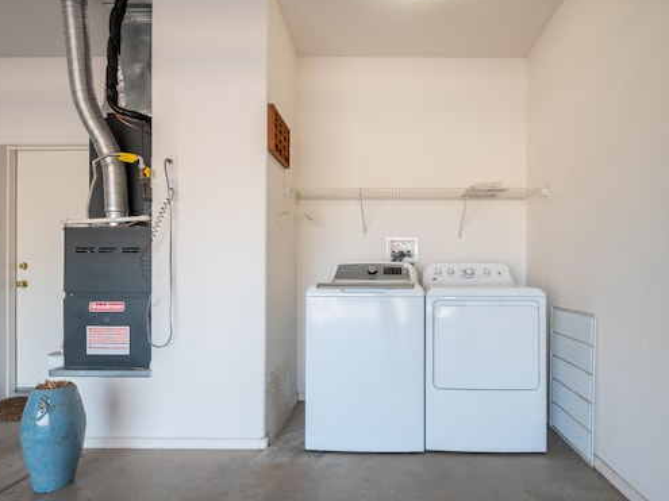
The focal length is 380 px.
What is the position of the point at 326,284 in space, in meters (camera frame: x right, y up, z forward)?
(-0.04, -0.20, 2.20)

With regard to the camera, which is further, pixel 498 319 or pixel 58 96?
pixel 58 96

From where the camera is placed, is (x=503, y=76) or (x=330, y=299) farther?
(x=503, y=76)

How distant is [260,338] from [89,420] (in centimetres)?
107

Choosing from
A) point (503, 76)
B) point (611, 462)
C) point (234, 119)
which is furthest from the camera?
point (503, 76)

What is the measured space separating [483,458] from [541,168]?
1.90m

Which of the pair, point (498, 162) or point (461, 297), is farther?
point (498, 162)

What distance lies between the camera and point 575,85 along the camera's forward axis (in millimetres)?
2080

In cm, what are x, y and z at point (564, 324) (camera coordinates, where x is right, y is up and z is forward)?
(137, -44, 214)

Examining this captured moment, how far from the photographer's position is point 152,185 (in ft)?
7.49

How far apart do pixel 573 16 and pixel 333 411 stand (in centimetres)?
262

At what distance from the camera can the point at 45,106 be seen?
3233 millimetres

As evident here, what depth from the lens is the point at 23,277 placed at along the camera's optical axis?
131 inches

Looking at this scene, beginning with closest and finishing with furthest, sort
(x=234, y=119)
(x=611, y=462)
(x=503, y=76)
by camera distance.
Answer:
(x=611, y=462)
(x=234, y=119)
(x=503, y=76)

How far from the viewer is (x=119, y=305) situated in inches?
89.3

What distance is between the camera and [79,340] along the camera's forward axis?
2290 mm

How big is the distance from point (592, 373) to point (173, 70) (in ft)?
9.12

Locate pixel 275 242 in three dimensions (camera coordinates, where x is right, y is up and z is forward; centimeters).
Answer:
(-36, 5, 242)

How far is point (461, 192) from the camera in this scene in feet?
9.24

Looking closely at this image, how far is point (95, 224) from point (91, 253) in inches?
6.4

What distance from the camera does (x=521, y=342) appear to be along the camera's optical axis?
1998 mm

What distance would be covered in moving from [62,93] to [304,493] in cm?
338

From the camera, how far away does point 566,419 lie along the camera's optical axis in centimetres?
210
